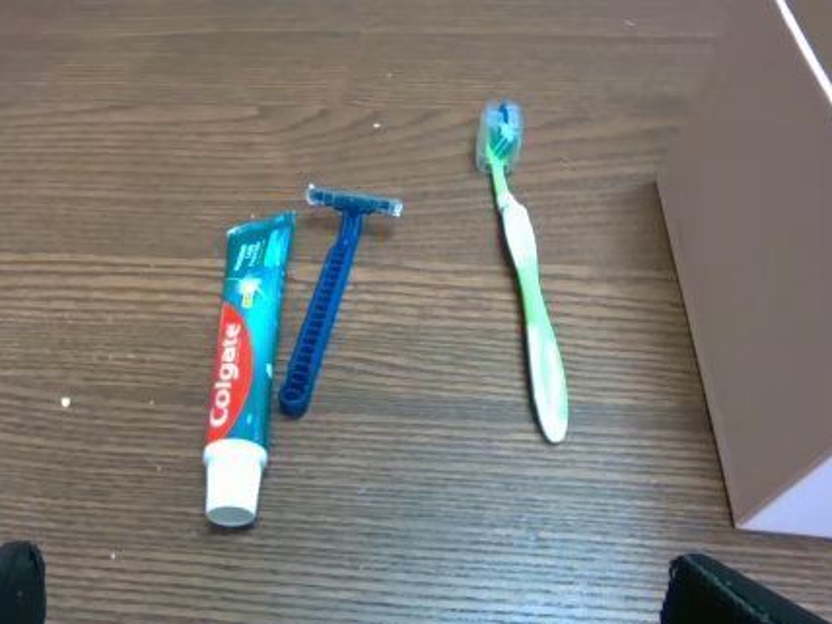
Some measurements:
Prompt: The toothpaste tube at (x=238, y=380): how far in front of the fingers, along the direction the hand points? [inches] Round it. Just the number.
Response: 5

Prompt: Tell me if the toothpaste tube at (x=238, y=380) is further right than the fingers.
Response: No

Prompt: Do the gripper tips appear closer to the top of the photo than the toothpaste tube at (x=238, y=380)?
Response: No

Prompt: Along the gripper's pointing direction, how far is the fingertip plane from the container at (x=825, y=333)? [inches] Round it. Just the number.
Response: 3

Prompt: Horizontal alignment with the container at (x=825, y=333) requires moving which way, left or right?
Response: right

